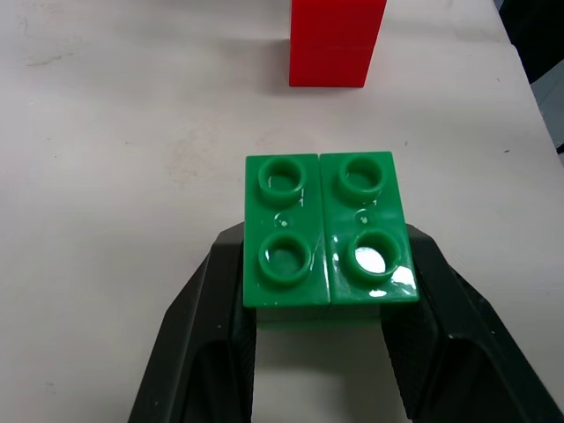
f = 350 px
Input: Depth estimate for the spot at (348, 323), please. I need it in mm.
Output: 83 mm
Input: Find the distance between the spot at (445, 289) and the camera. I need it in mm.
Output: 66 mm
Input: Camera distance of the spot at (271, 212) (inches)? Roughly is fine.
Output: 3 in
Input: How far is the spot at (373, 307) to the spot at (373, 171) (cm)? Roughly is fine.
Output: 3 cm
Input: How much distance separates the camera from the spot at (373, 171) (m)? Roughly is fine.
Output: 0.08 m
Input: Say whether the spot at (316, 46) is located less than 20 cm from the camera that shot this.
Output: yes
